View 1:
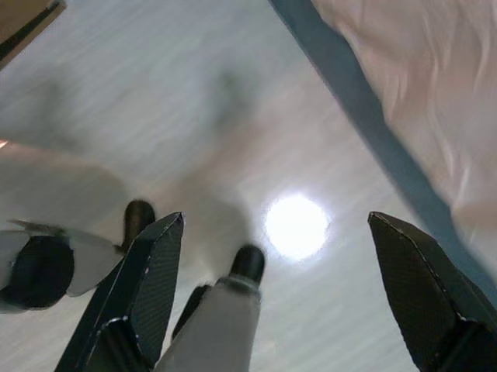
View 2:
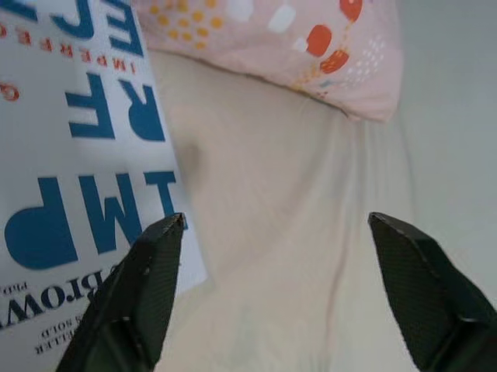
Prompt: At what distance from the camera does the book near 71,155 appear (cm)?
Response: Around 13.5 centimeters.

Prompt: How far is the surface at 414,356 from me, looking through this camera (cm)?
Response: Around 8.0 centimeters.

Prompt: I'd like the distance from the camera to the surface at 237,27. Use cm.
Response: Around 21.4 centimeters.

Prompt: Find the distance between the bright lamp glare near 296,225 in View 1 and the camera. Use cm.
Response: Around 66.1 centimeters.

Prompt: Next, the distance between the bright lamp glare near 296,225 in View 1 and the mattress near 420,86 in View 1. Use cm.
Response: Around 37.5 centimeters.

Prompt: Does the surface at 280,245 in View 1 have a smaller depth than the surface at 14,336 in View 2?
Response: Nope.

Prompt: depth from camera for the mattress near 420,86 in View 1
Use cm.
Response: Around 36.1 centimeters.

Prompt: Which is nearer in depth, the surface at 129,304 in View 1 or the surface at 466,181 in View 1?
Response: The surface at 129,304 in View 1.

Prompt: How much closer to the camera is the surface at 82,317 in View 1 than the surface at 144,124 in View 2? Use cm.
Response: 10.4 centimeters.

